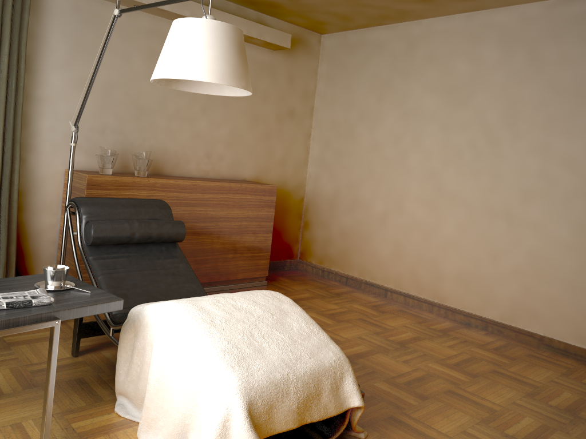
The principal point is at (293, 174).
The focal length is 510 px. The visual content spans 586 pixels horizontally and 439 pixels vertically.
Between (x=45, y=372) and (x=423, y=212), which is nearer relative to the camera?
(x=45, y=372)

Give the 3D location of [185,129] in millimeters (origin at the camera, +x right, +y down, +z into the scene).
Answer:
(-917, -380, 4297)

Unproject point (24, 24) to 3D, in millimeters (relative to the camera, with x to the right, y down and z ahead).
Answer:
(-1696, -949, 3198)

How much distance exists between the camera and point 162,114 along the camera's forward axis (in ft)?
13.6

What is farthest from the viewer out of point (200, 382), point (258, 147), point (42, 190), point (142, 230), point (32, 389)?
point (258, 147)

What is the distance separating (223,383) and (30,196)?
2484 millimetres

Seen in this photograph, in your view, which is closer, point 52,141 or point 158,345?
point 158,345

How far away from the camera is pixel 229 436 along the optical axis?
1645 millimetres

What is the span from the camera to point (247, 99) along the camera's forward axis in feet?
15.5

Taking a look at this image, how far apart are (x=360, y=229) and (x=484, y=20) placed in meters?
2.10

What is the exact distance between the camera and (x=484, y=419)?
7.90 feet

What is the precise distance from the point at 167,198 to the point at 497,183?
2487 millimetres

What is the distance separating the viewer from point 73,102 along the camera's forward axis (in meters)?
3.66

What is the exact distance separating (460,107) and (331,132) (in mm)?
1417

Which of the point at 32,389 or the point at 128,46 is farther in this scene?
the point at 128,46

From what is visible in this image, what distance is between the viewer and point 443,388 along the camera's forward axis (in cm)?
270

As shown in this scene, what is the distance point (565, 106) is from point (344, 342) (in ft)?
7.29

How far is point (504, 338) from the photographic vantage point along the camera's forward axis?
145 inches

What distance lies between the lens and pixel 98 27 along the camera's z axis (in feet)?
12.2

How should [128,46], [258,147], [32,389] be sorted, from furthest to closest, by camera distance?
[258,147]
[128,46]
[32,389]

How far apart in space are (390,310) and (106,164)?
2.47 meters

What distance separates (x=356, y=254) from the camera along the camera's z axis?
4.78m

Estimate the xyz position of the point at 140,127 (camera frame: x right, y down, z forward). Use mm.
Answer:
(-1214, -369, 4024)
